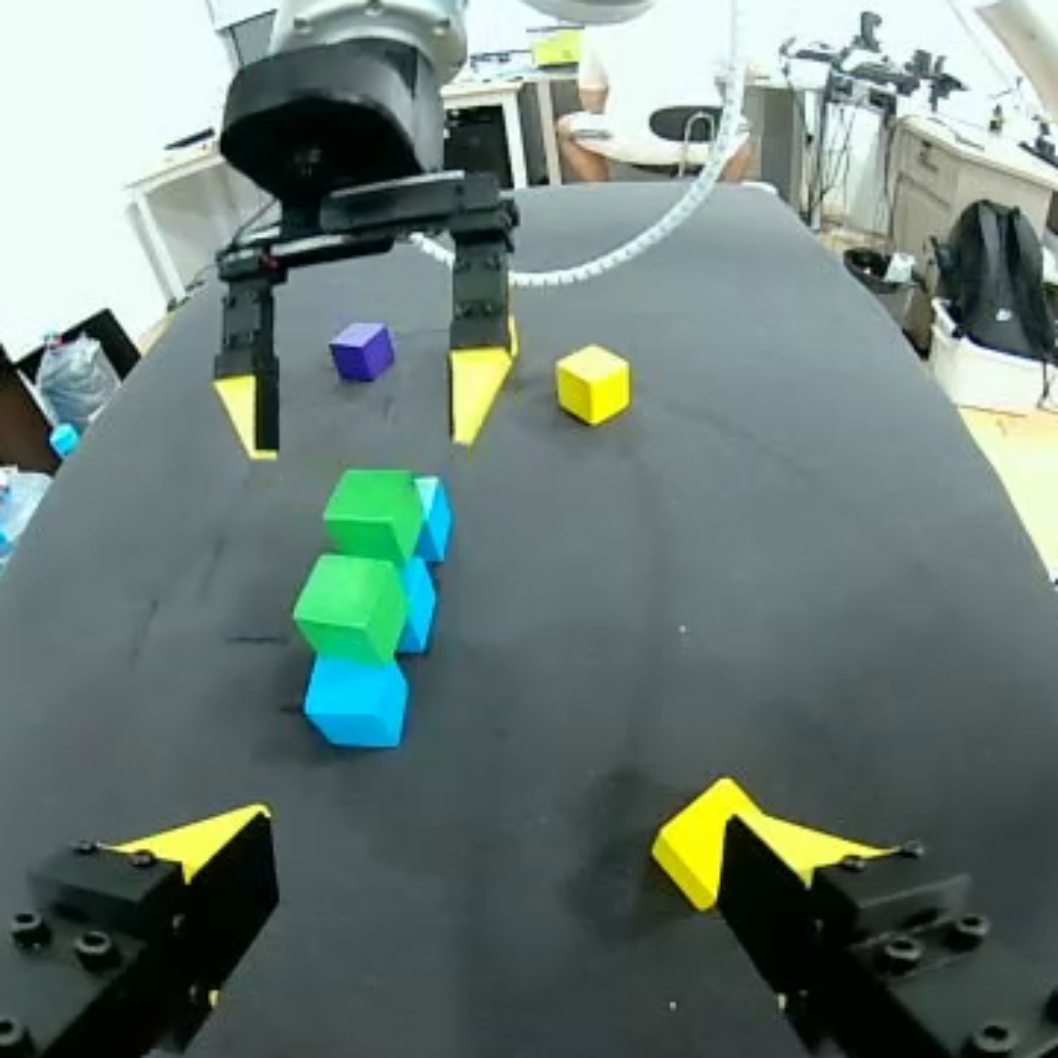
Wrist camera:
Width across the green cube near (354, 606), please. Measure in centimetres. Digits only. 3.9
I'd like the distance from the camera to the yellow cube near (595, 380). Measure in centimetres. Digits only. 32.1
